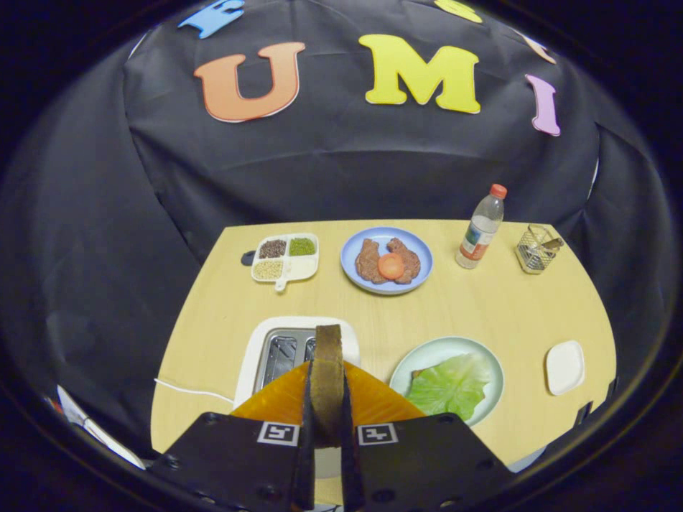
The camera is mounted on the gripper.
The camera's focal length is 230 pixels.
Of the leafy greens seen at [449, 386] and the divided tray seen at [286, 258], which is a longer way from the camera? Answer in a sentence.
For the leafy greens seen at [449, 386] versus the divided tray seen at [286, 258], the deeper object is the divided tray.
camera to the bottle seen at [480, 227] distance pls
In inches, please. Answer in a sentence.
From where the picture was taken, the bottle seen at [480, 227] is about 15.7 inches away.
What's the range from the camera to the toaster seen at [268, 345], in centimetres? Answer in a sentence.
The toaster seen at [268, 345] lies at roughly 23.0 centimetres from the camera.
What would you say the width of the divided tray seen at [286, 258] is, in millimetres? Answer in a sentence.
The breadth of the divided tray seen at [286, 258] is about 158 millimetres.
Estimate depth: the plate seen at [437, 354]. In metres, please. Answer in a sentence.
The distance from the camera to the plate seen at [437, 354] is 0.340 metres.
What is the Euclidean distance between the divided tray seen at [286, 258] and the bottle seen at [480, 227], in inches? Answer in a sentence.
From the divided tray seen at [286, 258] to the bottle seen at [480, 227] it is 17.2 inches.
